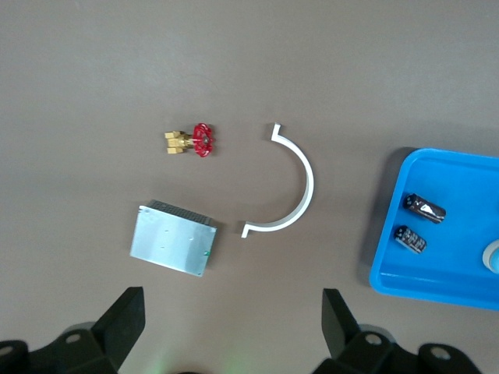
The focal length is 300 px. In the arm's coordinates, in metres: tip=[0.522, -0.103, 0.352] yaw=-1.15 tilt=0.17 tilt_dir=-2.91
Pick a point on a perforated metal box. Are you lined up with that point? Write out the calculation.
Perforated metal box: pixel (174, 237)
Going straight down, the gripper lands at: (252, 174)
Offset right in the picture ≈ -0.131 m
Offset up in the picture ≈ -0.098 m
Picture right, in the arm's axes = (cos(yaw), sin(yaw)) = (cos(-1.15), sin(-1.15)) = (0.408, -0.913)
Picture up, in the arm's axes = (-sin(yaw), cos(yaw)) = (0.913, 0.408)
Move = offset right × picture right + offset up × picture up = -0.131 × (0.408, -0.913) + (-0.098) × (0.913, 0.408) = (-0.143, 0.080) m
New position = tip + move = (0.522, -0.103) + (-0.143, 0.080) = (0.379, -0.023) m
Length of the move = √((-0.143)² + 0.080²) = 0.164 m
Lined up (within 0.02 m)? 0.164 ≥ 0.02, so no
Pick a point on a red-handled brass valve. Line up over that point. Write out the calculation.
Red-handled brass valve: pixel (179, 140)
Going straight down, the gripper lands at: (252, 174)
Offset right in the picture ≈ -0.112 m
Offset up in the picture ≈ 0.061 m
Picture right, in the arm's axes = (cos(yaw), sin(yaw)) = (cos(-1.15), sin(-1.15)) = (0.408, -0.913)
Picture up, in the arm's axes = (-sin(yaw), cos(yaw)) = (0.913, 0.408)
Move = offset right × picture right + offset up × picture up = -0.112 × (0.408, -0.913) + 0.061 × (0.913, 0.408) = (0.010, 0.127) m
New position = tip + move = (0.522, -0.103) + (0.010, 0.127) = (0.532, 0.024) m
Length of the move = √(0.010² + 0.127²) = 0.127 m
Lined up before moving (within 0.02 m)? 0.127 ≥ 0.02, so no
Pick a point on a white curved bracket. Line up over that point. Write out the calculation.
White curved bracket: pixel (273, 226)
Going straight down, the gripper lands at: (252, 174)
Offset right in the picture ≈ 0.035 m
Offset up in the picture ≈ -0.086 m
Picture right, in the arm's axes = (cos(yaw), sin(yaw)) = (cos(-1.15), sin(-1.15)) = (0.408, -0.913)
Picture up, in the arm's axes = (-sin(yaw), cos(yaw)) = (0.913, 0.408)
Move = offset right × picture right + offset up × picture up = 0.035 × (0.408, -0.913) + (-0.086) × (0.913, 0.408) = (-0.064, -0.067) m
New position = tip + move = (0.522, -0.103) + (-0.064, -0.067) = (0.458, -0.170) m
Length of the move = √((-0.064)² + (-0.067)²) = 0.093 m
Lined up before moving (within 0.02 m)? 0.093 ≥ 0.02, so no
